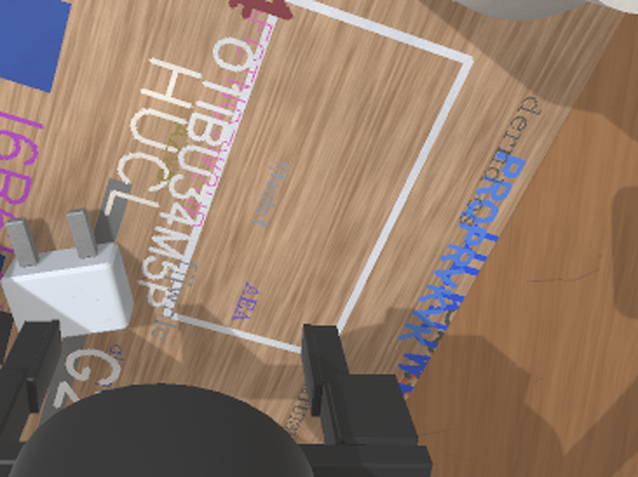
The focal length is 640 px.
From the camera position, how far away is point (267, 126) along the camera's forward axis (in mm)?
218

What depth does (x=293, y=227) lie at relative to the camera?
0.784ft

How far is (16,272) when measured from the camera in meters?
0.22

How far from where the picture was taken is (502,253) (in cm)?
25.8

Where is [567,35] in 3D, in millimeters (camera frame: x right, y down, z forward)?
(81, -68, 216)

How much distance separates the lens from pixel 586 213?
253mm

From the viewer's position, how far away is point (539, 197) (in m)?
0.25

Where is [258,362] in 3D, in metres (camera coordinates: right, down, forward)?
(-0.026, 0.050, 0.269)

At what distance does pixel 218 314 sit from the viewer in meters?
0.25

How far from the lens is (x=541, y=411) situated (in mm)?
301

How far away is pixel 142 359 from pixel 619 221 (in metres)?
0.19
